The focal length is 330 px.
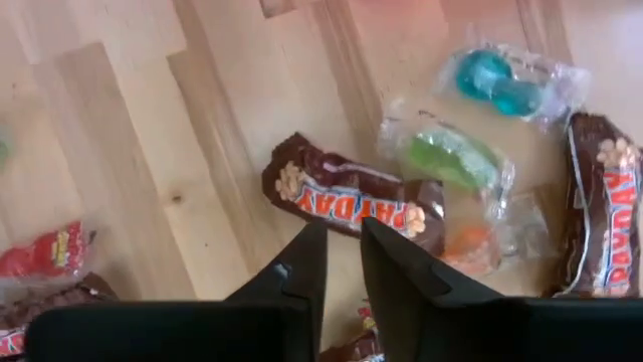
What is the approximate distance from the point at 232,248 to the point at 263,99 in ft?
0.28

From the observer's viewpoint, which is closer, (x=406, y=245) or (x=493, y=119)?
(x=406, y=245)

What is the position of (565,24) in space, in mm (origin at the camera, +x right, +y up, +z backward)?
(126, 80, -166)

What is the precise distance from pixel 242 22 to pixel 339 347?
184 millimetres

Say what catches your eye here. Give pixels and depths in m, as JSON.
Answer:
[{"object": "brown bar", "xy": [351, 201], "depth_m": 0.157}]

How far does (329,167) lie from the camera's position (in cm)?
16.2

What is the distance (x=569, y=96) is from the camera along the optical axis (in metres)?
0.17

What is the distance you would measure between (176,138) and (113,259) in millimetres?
80

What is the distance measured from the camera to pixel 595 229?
0.15 metres

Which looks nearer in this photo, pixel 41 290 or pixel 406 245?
pixel 406 245

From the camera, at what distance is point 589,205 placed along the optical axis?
15.3cm

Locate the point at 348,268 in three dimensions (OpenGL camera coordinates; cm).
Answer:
(1.6, -5.0, -18.3)

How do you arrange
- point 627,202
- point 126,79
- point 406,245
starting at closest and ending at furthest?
point 406,245
point 627,202
point 126,79

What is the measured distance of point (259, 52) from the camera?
0.572 ft

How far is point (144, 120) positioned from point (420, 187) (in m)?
0.15

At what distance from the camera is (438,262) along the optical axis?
7.5cm

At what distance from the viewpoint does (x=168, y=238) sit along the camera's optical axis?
0.18 m

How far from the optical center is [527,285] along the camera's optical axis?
0.18m
